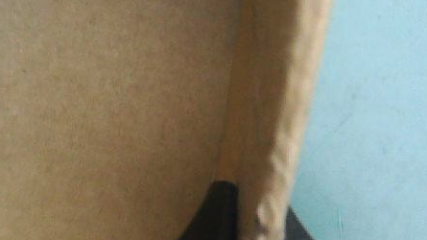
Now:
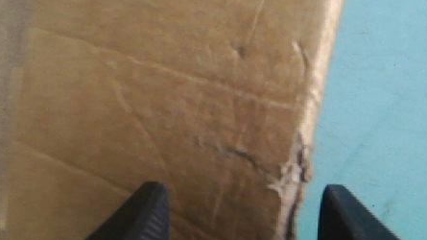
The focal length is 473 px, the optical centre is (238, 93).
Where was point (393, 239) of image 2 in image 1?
on the gripper
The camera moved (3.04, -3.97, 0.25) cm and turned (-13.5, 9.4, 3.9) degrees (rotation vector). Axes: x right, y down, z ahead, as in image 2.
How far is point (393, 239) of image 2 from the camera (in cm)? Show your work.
Same point in image 1: it moves with the camera, so can't triangulate
Depth ≈ 9.2 cm
